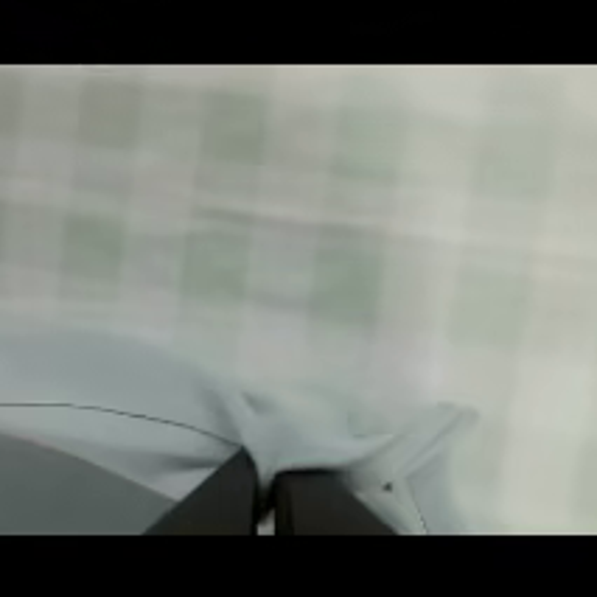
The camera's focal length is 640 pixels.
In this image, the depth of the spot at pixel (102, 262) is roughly 39.6 cm.
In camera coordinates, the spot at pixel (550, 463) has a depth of 35.8 cm.
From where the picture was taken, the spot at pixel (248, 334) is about 38.2 cm away.
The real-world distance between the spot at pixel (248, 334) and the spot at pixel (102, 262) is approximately 10.3 cm.
